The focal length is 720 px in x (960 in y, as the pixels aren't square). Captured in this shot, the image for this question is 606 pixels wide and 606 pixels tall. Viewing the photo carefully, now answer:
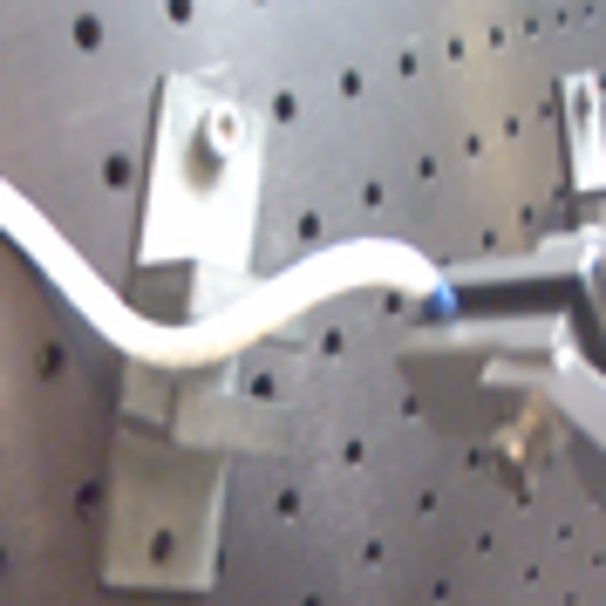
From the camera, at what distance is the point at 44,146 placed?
14.6 cm

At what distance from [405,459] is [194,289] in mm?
101

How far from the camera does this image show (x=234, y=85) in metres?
0.177

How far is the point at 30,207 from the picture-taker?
0.458 feet

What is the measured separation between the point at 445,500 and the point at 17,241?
14.9 cm

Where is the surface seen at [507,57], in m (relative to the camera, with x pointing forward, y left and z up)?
(0.251, -0.075, 0.068)

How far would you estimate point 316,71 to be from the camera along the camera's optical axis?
19.3 centimetres

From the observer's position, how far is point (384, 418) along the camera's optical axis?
0.210 meters

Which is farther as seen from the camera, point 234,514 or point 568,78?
point 568,78

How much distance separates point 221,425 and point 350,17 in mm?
105

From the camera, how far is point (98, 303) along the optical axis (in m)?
0.142

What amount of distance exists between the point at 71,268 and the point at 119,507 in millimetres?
42

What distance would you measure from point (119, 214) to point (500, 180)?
0.143 meters

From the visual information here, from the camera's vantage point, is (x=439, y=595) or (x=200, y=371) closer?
(x=200, y=371)

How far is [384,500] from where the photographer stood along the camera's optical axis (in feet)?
0.689

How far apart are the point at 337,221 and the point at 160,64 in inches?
2.39

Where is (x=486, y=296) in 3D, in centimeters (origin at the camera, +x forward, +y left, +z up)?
(13.2, -3.5, 0.1)

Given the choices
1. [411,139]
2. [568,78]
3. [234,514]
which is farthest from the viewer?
[568,78]

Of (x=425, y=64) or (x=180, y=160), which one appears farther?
(x=425, y=64)

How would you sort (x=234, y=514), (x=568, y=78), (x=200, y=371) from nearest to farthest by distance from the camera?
1. (x=200, y=371)
2. (x=234, y=514)
3. (x=568, y=78)

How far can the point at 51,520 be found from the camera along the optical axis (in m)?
0.147

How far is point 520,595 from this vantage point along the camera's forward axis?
258 mm

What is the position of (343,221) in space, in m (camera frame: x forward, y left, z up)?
(0.200, -0.011, 0.017)
